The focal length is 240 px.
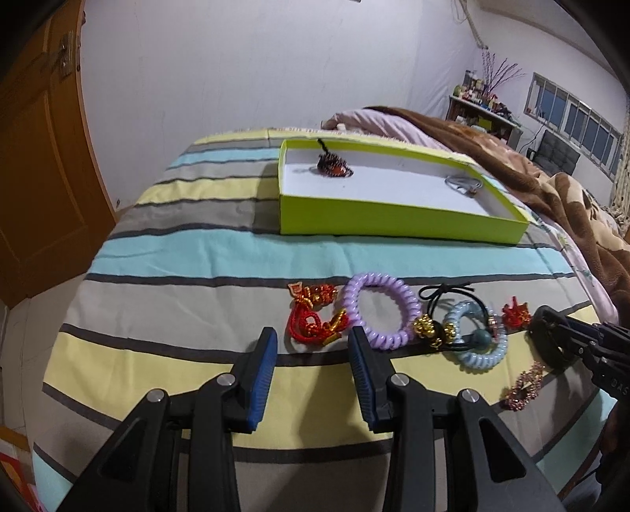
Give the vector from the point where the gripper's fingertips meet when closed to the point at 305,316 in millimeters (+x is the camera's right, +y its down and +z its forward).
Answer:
(-2, -10, 1)

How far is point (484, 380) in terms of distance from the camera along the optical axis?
0.11m

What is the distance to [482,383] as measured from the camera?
4.32 inches

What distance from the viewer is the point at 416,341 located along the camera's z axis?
0.13 meters

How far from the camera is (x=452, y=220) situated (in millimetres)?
181

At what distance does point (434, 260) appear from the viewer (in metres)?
0.18

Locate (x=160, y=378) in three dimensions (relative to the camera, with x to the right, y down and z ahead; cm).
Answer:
(-8.0, 5.7, 10.2)

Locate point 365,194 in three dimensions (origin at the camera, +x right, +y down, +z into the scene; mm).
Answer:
(56, -79, 238)

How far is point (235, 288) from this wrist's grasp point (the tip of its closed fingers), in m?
0.06

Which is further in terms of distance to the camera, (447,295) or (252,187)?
(252,187)

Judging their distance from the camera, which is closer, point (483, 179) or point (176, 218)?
point (176, 218)

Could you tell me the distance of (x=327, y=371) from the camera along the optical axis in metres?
0.12

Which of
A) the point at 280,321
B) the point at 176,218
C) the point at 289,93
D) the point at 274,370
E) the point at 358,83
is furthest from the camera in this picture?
the point at 358,83

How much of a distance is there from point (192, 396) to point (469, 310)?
0.17 metres

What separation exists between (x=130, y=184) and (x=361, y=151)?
121.6 cm

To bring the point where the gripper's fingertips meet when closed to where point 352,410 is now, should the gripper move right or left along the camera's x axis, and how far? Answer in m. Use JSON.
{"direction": "right", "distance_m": 0.021}

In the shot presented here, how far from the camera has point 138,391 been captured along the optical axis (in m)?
0.09

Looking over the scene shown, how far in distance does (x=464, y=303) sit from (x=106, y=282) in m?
0.27

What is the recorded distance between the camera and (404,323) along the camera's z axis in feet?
0.46

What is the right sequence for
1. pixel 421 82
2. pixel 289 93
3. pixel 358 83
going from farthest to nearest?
1. pixel 421 82
2. pixel 358 83
3. pixel 289 93

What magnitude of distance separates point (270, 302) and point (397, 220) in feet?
0.38

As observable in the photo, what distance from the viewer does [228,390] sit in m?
0.07

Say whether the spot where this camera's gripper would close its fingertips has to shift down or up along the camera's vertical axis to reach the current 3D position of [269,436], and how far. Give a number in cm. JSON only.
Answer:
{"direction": "down", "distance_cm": 4.1}

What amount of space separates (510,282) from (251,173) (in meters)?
0.30

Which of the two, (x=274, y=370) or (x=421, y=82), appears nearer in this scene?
(x=274, y=370)

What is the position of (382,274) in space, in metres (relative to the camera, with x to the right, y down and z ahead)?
(0.049, 0.003, 0.161)

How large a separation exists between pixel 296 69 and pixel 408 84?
962mm
